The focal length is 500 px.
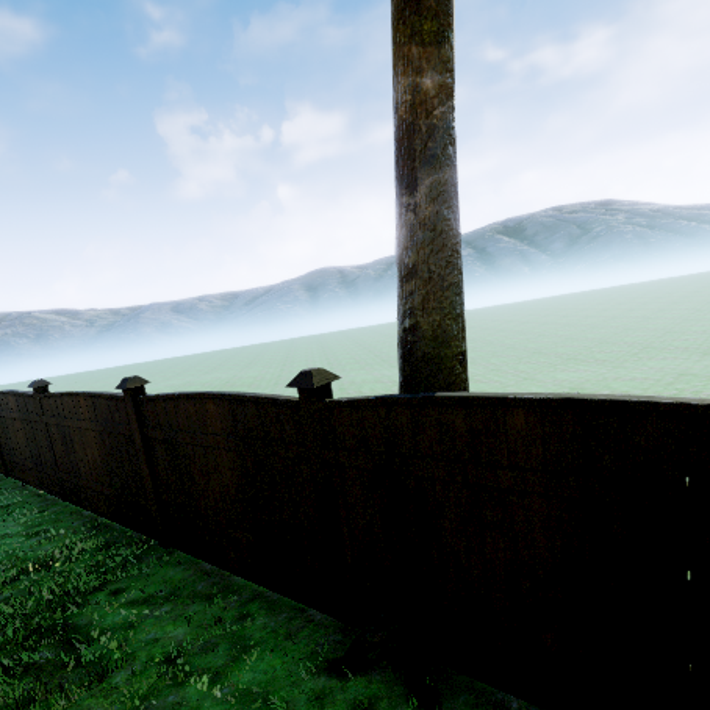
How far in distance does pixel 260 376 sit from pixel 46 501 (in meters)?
16.3

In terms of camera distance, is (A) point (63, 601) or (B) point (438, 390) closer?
(B) point (438, 390)

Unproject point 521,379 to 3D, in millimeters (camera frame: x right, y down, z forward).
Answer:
(4670, 780, 14635)

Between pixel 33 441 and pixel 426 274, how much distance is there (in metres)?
8.85

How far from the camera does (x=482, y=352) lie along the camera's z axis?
2211cm

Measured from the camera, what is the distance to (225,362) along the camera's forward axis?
124 ft

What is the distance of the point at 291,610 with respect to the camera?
4.45m

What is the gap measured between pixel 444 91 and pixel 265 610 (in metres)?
4.55

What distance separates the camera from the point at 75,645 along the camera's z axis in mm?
4262

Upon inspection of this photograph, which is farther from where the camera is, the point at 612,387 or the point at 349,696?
the point at 612,387

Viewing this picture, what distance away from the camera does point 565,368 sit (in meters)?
15.6

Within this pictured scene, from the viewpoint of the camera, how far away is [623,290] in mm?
50579

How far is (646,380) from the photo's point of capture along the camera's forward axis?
12006mm

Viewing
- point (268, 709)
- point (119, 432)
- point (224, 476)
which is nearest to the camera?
point (268, 709)

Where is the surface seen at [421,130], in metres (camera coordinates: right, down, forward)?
(0.44, -1.51, 3.66)

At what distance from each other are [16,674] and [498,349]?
2079 centimetres

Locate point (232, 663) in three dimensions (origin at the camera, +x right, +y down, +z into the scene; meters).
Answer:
(-1.00, 2.52, 3.77)

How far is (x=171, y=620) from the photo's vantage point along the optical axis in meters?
4.50

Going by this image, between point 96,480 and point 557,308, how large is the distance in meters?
38.3

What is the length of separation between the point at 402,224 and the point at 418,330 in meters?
0.77

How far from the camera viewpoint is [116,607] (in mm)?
4828

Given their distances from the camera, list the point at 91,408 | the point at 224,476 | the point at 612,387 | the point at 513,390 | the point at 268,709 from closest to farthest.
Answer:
the point at 268,709 < the point at 224,476 < the point at 91,408 < the point at 612,387 < the point at 513,390

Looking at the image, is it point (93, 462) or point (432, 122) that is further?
point (93, 462)
